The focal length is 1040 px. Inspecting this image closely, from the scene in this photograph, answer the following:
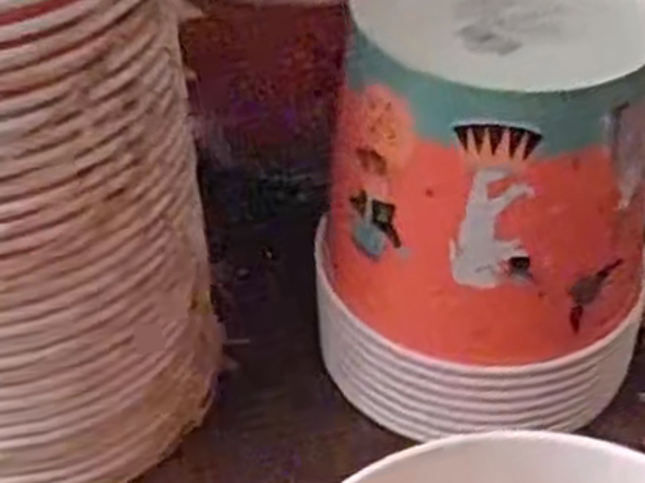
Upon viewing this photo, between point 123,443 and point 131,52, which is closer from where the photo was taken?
point 131,52

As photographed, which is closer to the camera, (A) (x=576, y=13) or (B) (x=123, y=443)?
(A) (x=576, y=13)

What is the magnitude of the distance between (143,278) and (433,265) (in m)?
0.117

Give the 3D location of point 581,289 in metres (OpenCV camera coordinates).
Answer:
(0.111, 0.020, 0.434)

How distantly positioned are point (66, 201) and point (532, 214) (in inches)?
6.85

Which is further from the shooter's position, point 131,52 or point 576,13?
point 576,13

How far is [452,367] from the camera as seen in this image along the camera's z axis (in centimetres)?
46.5

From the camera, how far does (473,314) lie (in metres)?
0.438

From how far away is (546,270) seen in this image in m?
0.424

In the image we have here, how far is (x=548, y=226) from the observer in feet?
1.349

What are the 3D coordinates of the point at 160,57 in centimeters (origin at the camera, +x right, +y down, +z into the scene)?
(-5.8, -6.8, 40.1)

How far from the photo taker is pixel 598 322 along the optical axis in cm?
45.6

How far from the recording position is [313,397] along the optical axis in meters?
0.517

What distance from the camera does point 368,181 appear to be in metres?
0.434

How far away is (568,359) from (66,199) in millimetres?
227

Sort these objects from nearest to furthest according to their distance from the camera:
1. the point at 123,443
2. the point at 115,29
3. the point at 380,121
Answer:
1. the point at 115,29
2. the point at 380,121
3. the point at 123,443

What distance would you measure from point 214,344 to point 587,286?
18.3 centimetres

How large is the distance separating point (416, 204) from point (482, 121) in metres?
0.047

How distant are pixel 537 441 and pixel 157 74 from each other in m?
0.196

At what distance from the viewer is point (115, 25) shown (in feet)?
1.208

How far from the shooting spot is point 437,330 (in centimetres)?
45.1

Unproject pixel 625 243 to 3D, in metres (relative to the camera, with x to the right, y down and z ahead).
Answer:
(0.132, 0.001, 0.442)

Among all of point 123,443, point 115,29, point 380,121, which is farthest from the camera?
point 123,443
